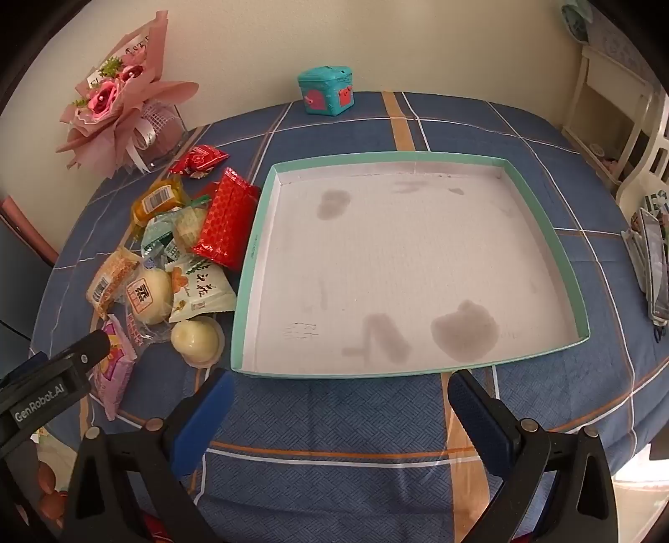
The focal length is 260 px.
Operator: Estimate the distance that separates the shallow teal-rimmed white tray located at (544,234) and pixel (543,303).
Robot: 7.6 cm.
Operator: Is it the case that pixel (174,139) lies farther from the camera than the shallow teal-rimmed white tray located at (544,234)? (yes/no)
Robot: Yes.
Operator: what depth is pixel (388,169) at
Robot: 27.2 cm.
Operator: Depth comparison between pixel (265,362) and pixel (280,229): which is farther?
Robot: Pixel (280,229).
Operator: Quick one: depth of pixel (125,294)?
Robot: 19.8 cm.
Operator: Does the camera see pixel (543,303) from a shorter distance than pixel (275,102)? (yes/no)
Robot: Yes.
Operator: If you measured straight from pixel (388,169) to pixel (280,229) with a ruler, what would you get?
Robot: 14.2 cm.
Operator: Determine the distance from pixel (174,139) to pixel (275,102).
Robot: 24.2 cm.
